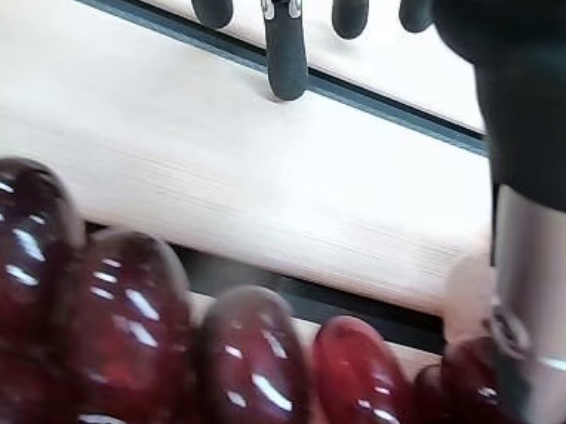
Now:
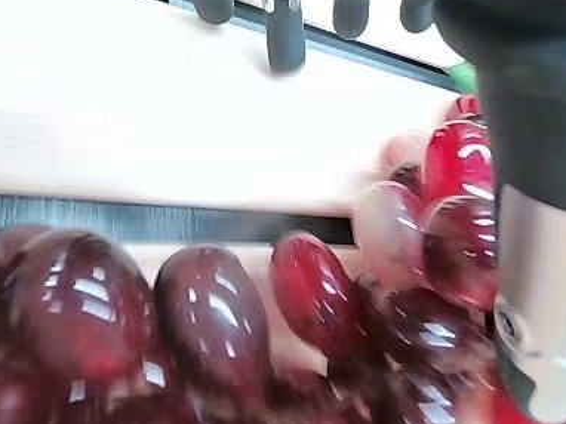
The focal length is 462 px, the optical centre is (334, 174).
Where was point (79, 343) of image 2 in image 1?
moved
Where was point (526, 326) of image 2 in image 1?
on the gripper
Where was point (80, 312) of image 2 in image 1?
moved
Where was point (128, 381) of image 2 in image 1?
moved
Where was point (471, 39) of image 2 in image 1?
on the gripper
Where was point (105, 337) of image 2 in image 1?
moved
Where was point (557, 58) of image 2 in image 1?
on the gripper
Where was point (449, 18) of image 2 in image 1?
on the gripper
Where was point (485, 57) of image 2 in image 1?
on the gripper
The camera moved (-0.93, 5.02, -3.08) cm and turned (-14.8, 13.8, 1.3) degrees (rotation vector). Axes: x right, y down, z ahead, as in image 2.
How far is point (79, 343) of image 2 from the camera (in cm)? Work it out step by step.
Same point in image 1: it moved, so can't triangulate
Depth by eye ~ 8.7 cm
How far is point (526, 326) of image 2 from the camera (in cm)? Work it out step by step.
Same point in image 1: it moves with the camera, so can't triangulate
Depth by eye ~ 8.4 cm
